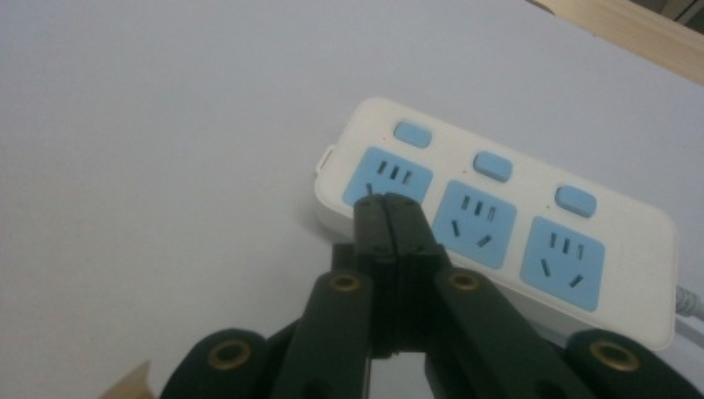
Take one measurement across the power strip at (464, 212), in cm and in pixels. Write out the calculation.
True span ≈ 16.5 cm
Endpoints: (325, 155), (672, 298)
Apparent span = √((672 − 325)² + (298 − 155)²) = 375 px
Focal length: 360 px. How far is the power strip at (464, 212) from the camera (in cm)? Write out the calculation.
Depth = focal length × true span ÷ apparent span = 360 × 16.5 ÷ 375 = 15.8 cm
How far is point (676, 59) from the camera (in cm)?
29.5
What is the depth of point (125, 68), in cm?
22.2
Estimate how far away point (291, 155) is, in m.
0.205
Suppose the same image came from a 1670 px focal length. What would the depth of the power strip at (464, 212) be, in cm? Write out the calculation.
Depth = focal length × true span ÷ apparent span = 1670 × 16.5 ÷ 375 = 73.5 cm
